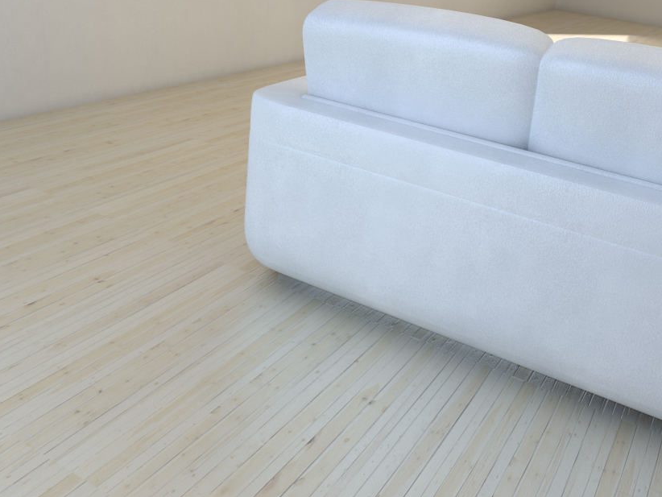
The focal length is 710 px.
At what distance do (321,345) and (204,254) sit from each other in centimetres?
61

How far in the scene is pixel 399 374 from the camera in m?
1.83

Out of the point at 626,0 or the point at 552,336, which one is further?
the point at 626,0

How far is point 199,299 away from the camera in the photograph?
206 centimetres

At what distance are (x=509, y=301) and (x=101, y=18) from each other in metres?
2.78

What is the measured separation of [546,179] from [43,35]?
2.67 metres

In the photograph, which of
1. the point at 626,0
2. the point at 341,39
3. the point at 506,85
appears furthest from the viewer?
the point at 626,0

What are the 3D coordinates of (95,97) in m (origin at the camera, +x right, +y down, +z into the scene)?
(-1.23, -0.79, 3.74)

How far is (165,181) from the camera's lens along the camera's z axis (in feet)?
9.35

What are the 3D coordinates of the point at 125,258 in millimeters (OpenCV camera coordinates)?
(-640, 30, 2238)

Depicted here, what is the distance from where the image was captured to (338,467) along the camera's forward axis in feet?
4.94

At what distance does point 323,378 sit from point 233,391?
23cm

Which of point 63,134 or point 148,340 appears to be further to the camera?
point 63,134

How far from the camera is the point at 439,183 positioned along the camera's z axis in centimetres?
174

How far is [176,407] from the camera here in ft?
5.33

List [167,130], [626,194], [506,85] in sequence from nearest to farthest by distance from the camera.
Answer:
[626,194], [506,85], [167,130]

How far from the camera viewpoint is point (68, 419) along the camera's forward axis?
155cm

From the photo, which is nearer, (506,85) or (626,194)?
(626,194)

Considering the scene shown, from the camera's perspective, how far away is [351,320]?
2044mm

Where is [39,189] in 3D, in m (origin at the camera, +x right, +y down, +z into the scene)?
(-1.07, -0.22, 2.65)

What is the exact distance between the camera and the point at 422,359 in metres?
1.90

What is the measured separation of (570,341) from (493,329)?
0.19 metres

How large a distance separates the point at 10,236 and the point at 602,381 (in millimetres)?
1806
